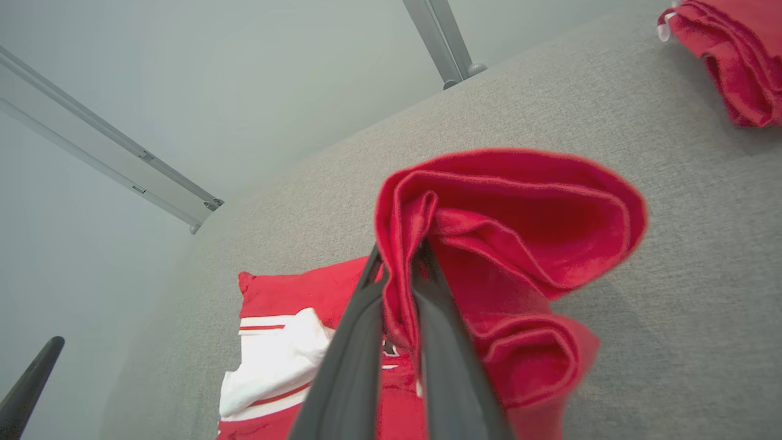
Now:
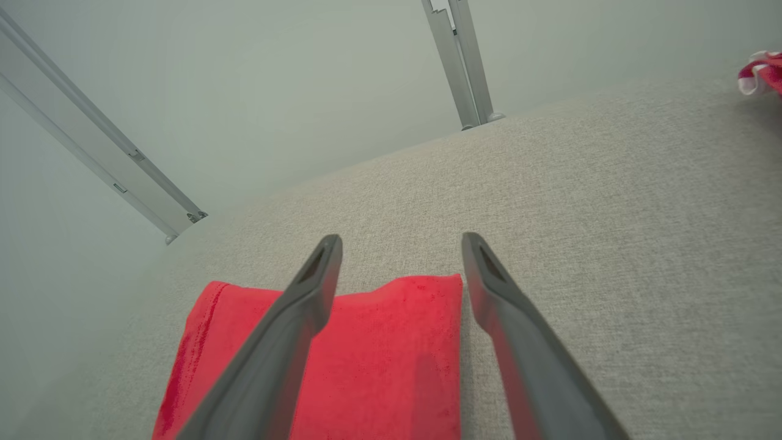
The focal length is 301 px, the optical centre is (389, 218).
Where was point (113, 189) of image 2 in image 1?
[134, 190]
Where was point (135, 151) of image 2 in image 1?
[145, 153]
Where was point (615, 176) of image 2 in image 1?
[546, 134]
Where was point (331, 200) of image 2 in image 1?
[322, 180]
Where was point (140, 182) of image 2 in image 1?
[155, 180]
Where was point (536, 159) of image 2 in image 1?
[487, 123]
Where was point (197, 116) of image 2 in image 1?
[192, 111]
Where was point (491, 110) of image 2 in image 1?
[470, 63]
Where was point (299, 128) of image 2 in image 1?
[288, 107]
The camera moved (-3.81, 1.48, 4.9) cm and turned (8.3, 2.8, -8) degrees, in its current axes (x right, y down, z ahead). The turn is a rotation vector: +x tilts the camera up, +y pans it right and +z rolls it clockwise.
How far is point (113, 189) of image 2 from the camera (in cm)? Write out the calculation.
Same point in image 1: (134, 190)
Lens distortion: too large to triangulate
Estimated depth ≈ 82.7 cm
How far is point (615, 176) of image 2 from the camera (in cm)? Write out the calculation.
Same point in image 1: (546, 134)
Lens distortion: small
Corrected for the turn = (546, 134) rotated by (-8.3, -2.8, 8) degrees = (531, 201)
Shift in x = 531 − 615 = -84 px
Pixels from centre = 531 − 389 = 142 px
Depth = (focal length × move right − pixels from centre × move ahead) / shift = (301 × (-3.81) − 142 × 4.9) / (-84) = (-1146.81 − 695.8) / (-84) = -1842.61 / (-84) = 21.9 cm
